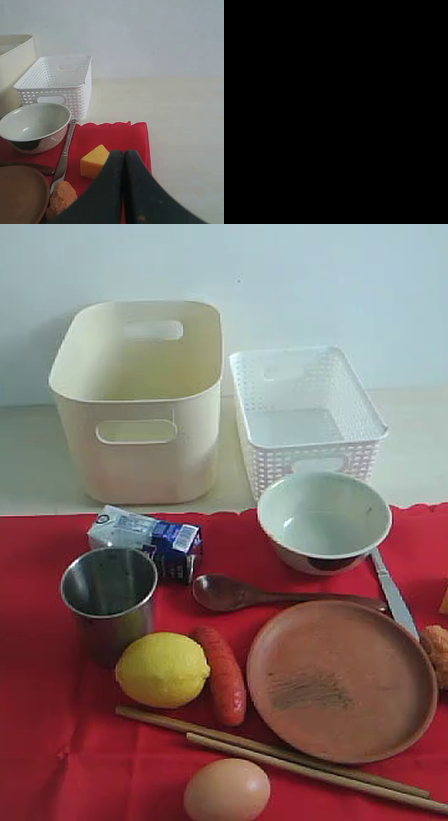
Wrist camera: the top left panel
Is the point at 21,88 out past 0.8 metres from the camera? No.
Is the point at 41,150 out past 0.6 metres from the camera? No.
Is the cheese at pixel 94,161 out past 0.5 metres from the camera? No.
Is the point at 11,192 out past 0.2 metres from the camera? Yes.
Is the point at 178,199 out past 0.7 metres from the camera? No.
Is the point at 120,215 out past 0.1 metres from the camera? No.
